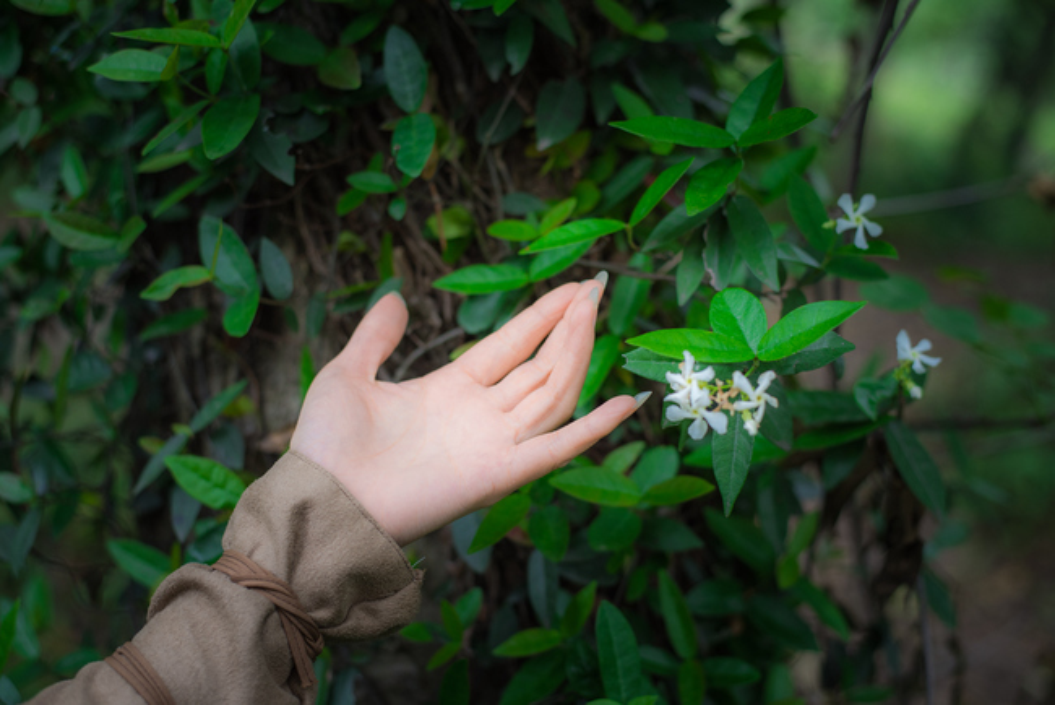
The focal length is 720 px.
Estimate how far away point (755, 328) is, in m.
0.353
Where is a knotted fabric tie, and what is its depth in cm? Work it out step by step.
Position in the image: (286, 609)
Edge pixels: (234, 551), (314, 684)
Apparent span = √((314 - 234)² + (684 - 551)²) = 155 px
Real span ≈ 8.0 cm
Depth = focal length · real span / apparent span = 720 · 8.0 / 155 = 37.2 cm
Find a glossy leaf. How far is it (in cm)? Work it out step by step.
Position in the image: (695, 345)
Edge pixels: (630, 338), (753, 353)
Apparent span = √((753 - 630)² + (353 - 338)²) = 124 px
Real span ≈ 6.1 cm
Depth = focal length · real span / apparent span = 720 · 6.1 / 124 = 35.4 cm
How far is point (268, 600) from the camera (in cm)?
36.4
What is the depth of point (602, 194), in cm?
54.8
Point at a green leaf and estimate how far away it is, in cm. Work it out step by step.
Position in the image: (677, 132)
Edge pixels: (612, 122), (734, 140)
Apparent span = √((734 - 612)² + (140 - 122)²) = 123 px
Real span ≈ 6.4 cm
Depth = focal length · real span / apparent span = 720 · 6.4 / 123 = 37.5 cm
